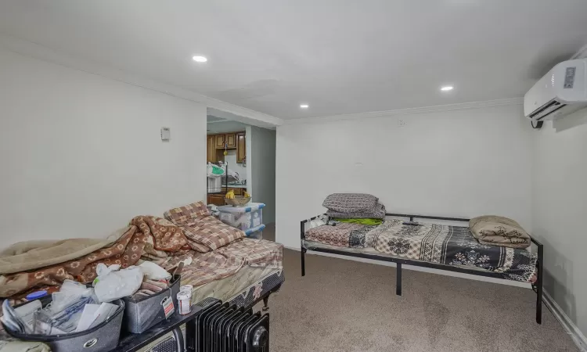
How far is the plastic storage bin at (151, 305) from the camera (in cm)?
115.9
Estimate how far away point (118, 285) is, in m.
1.198
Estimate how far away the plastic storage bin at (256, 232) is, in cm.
388.0
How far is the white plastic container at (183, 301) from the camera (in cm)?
129.7
